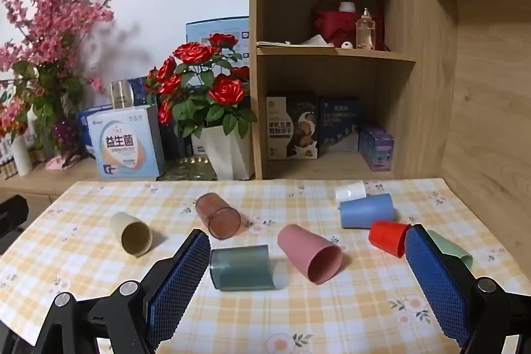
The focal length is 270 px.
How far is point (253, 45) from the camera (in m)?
0.586
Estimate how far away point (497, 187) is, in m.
0.485
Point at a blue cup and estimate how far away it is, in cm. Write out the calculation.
Position in the image: (358, 213)
Edge pixels: (340, 217), (393, 207)
Size in pixels = √((393 - 340)² + (217 - 207)²) = 54 px
Real size ≈ 10.8 cm
Depth = focal length × real size / size in pixels = 270 × 10.8 / 54 = 54.0 cm
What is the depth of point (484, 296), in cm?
6.2
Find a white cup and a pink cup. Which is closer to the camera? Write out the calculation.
White cup: pixel (351, 191), depth ≈ 58.8 cm
Pink cup: pixel (313, 254), depth ≈ 37.7 cm
Comparison: 37.7 < 58.8
Answer: pink cup
